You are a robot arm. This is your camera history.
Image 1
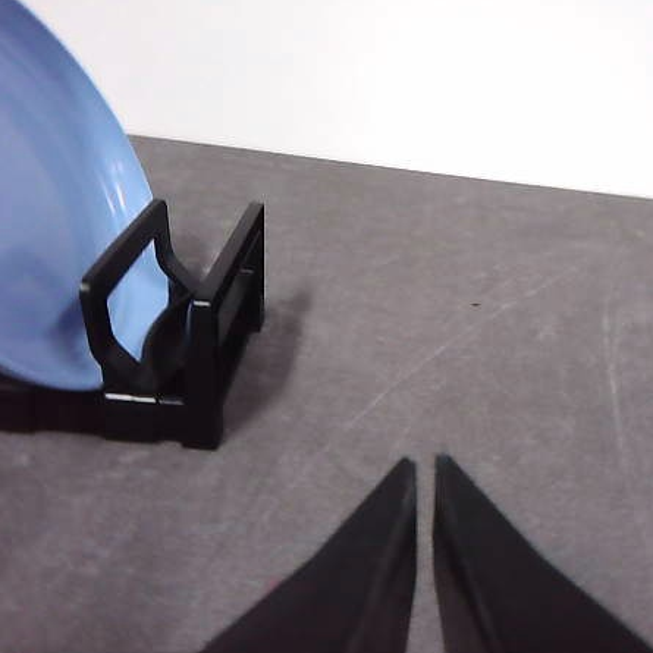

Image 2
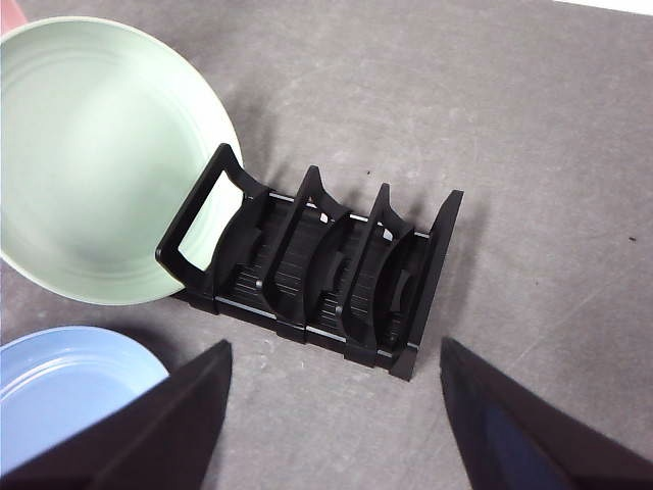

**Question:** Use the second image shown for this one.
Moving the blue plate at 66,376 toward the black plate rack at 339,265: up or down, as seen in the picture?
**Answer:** up

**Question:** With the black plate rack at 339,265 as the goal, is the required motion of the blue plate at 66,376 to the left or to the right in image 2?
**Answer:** right

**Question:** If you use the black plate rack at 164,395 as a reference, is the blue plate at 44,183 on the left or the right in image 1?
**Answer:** left

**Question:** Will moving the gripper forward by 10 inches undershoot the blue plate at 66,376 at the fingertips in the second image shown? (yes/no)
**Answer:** no

